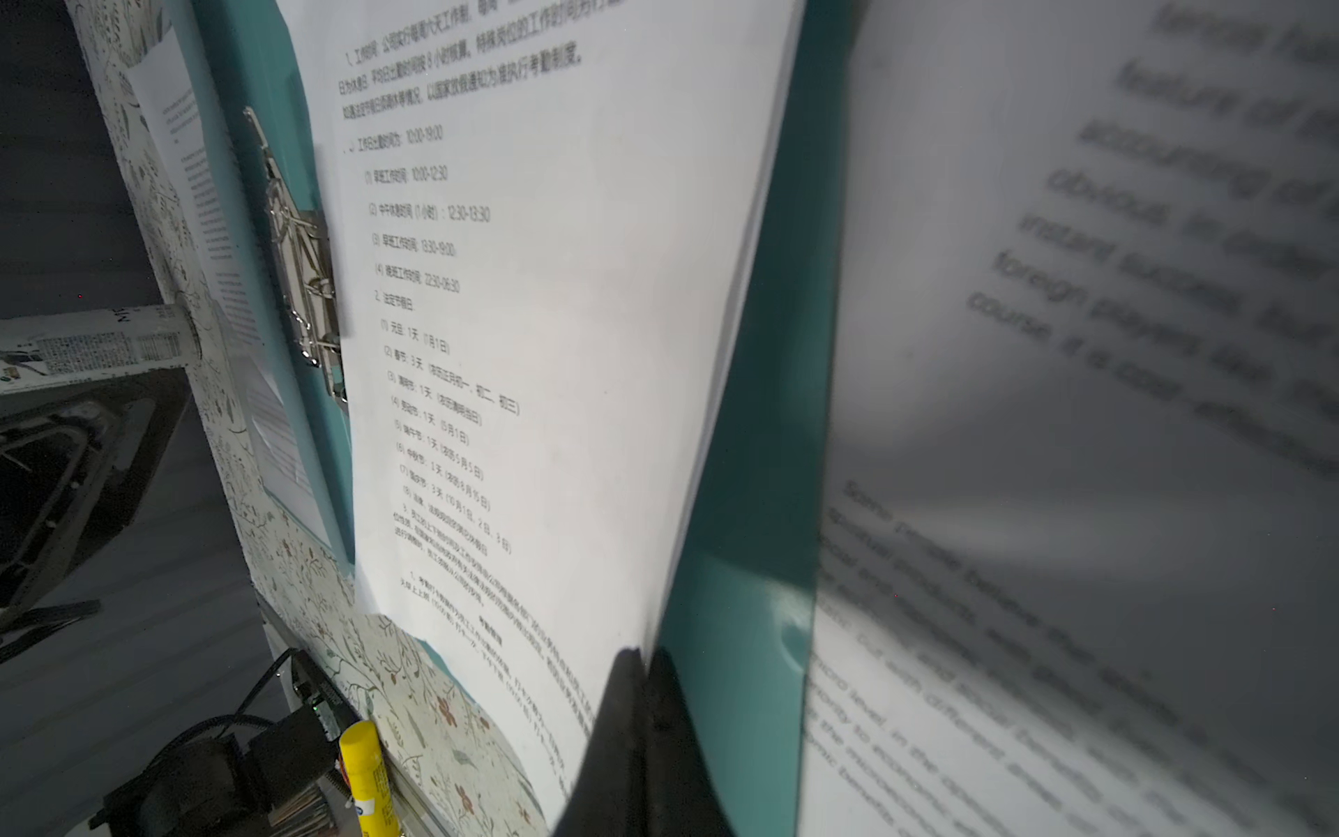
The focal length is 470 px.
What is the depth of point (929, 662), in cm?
8.7
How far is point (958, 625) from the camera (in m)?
0.083
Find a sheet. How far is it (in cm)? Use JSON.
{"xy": [546, 144], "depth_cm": 9.9}
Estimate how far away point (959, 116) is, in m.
0.065
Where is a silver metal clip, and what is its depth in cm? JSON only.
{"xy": [300, 239], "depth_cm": 18.0}
